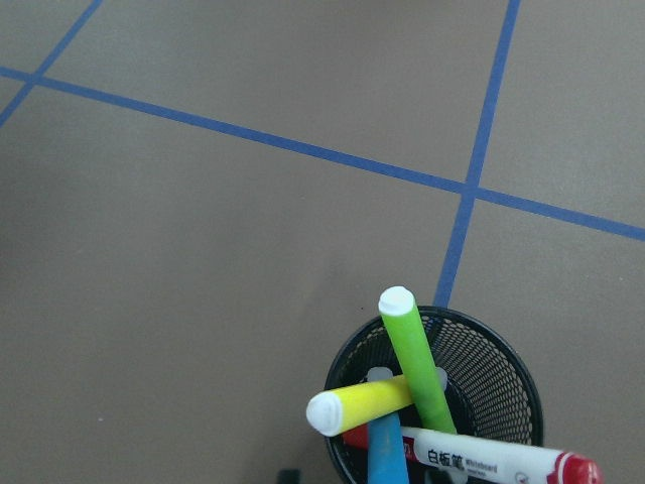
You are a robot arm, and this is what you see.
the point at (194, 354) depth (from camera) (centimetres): 31
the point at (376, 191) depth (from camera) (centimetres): 35
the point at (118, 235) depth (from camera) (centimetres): 35
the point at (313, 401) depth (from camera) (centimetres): 17
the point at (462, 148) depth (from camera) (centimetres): 37
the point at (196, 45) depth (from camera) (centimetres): 43
